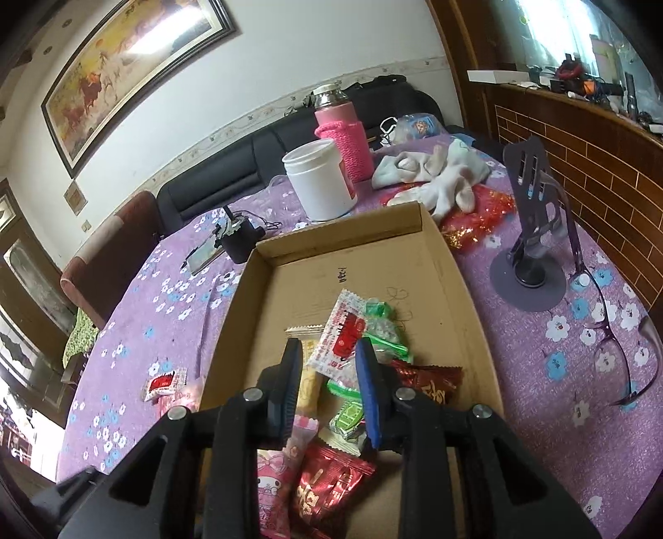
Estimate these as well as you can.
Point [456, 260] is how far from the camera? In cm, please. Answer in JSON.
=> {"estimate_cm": 23.5}
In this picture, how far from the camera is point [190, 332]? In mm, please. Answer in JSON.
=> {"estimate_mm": 301}
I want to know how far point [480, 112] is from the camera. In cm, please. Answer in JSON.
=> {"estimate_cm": 102.8}
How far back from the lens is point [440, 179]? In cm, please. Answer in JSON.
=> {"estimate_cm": 28.5}
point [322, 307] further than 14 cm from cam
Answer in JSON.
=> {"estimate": true}
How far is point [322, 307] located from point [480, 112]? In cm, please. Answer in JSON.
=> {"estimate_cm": 151.9}
